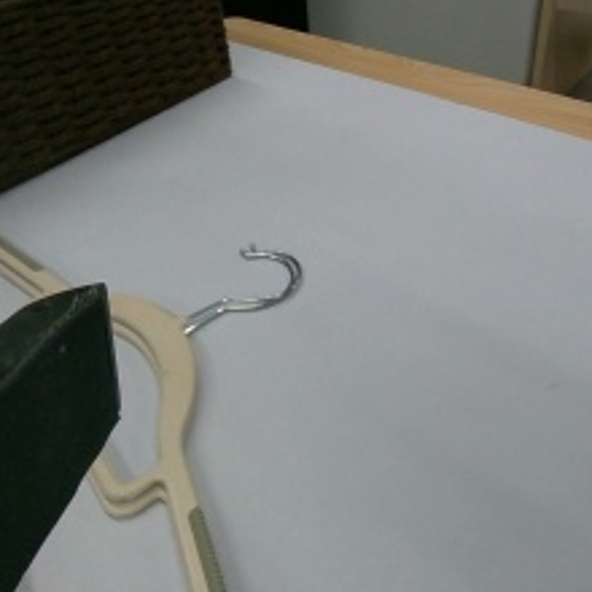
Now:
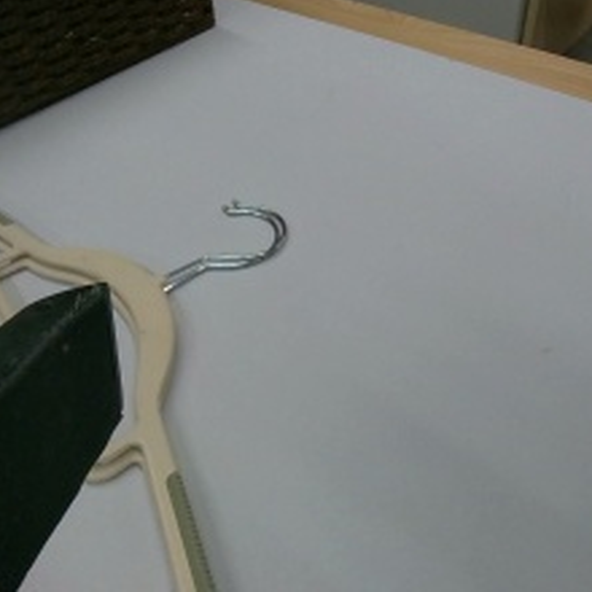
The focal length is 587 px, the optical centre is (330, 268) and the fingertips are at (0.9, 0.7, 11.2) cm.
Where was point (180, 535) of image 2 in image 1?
[201, 567]
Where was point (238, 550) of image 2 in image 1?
[256, 581]
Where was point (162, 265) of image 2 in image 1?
[184, 307]
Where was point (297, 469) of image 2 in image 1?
[313, 503]
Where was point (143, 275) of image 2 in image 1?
[166, 318]
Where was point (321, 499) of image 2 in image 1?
[336, 530]
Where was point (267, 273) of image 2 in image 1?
[284, 314]
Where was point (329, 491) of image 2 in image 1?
[344, 522]
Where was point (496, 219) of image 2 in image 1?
[502, 258]
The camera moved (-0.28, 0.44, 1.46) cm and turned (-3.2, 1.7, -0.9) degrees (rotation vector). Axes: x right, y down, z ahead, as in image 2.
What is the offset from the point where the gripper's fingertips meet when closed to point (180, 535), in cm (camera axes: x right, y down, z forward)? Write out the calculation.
Same point in image 1: (201, 567)
Lens distortion: small
Without the rotation = (201, 567) rotated by (3.2, -1.7, 0.9) degrees = (182, 527)
Disparity in y = 527 − 535 = -8 px, too small to triangulate
Estimated depth ≈ 21.4 cm
Right of the camera = (x − centre x) × depth / focal length = (180 − 330) × 21.4 / 587 = -5.5 cm
Down from the camera = (y − centre y) × depth / focal length = (535 − 268) × 21.4 / 587 = 9.7 cm
From the fingertips = (right, down, depth) − fingertips = (-5.5, 9.7, 21.4) − (0.9, 0.7, 11.2) = (-6.4, 9.0, 10.2) cm
If I closed now, would that point be between the fingertips? no
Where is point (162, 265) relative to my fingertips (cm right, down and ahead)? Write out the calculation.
Same point in image 1: (184, 307)
Lens distortion: small
Without the rotation = (184, 307) rotated by (3.2, -1.7, 0.9) degrees = (165, 272)
Disparity in y = 272 − 265 = 7 px, too small to triangulate
Estimated depth ≈ 32.3 cm
Right of the camera = (x − centre x) × depth / focal length = (162 − 330) × 32.3 / 587 = -9.2 cm
Down from the camera = (y − centre y) × depth / focal length = (265 − 268) × 32.3 / 587 = -0.2 cm
From the fingertips = (right, down, depth) − fingertips = (-9.2, -0.2, 32.3) − (0.9, 0.7, 11.2) = (-10.1, -0.9, 21.1) cm
If I closed now, would that point be between the fingertips? no
